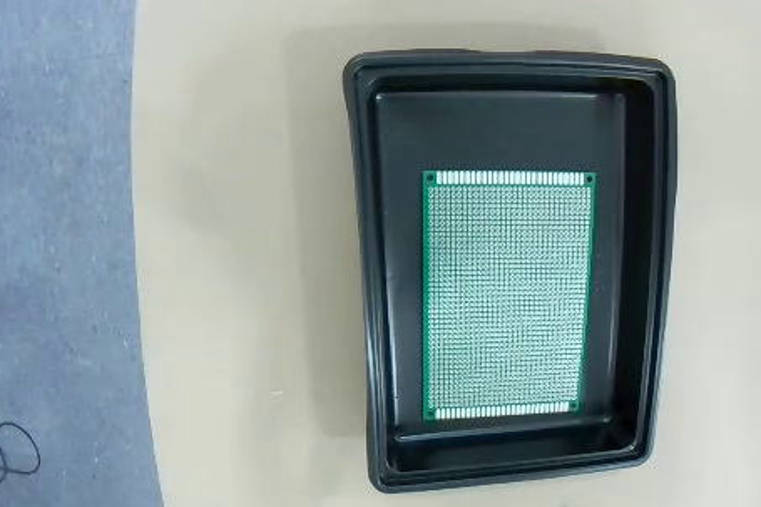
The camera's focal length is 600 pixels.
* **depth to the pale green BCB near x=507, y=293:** 27.4 centimeters
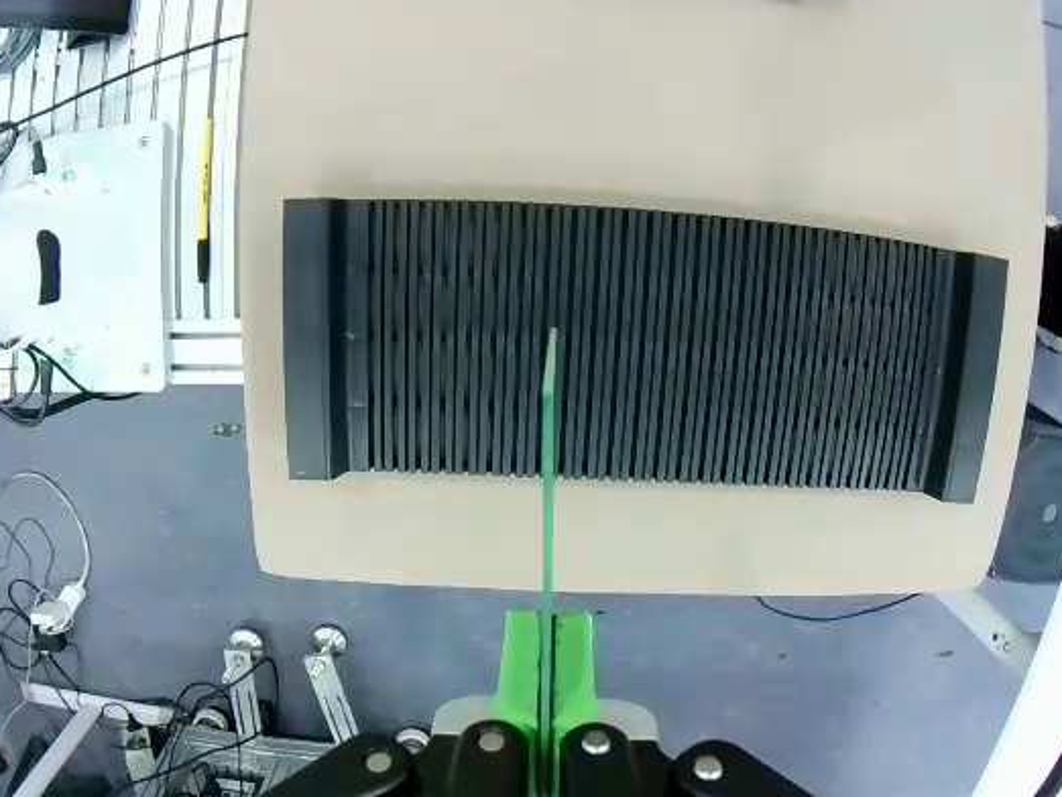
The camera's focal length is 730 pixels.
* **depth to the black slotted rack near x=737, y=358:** 46.1 centimeters
